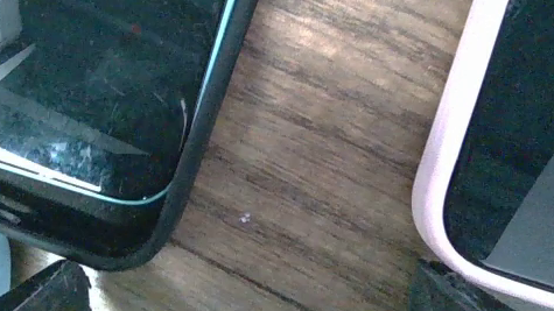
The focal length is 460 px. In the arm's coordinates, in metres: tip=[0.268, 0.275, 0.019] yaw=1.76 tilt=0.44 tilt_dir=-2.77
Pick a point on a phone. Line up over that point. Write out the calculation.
Phone: pixel (514, 195)
Going straight down, the gripper lands at: (250, 281)
Offset right in the picture ≈ 0.050 m
Offset up in the picture ≈ 0.021 m
Picture right, in the arm's axes = (cos(yaw), sin(yaw)) = (cos(1.76), sin(1.76)) = (-0.188, 0.982)
Picture up, in the arm's axes = (-sin(yaw), cos(yaw)) = (-0.982, -0.188)
Move = offset right · picture right + offset up · picture up = 0.050 · (-0.188, 0.982) + 0.021 · (-0.982, -0.188) = (-0.030, 0.045) m
Goal = tip + move = (0.268, 0.275) + (-0.030, 0.045) = (0.238, 0.320) m
Length of the move = √((-0.030)² + 0.045²) = 0.054 m
Lined up already (within 0.02 m)? 0.054 ≥ 0.02, so no
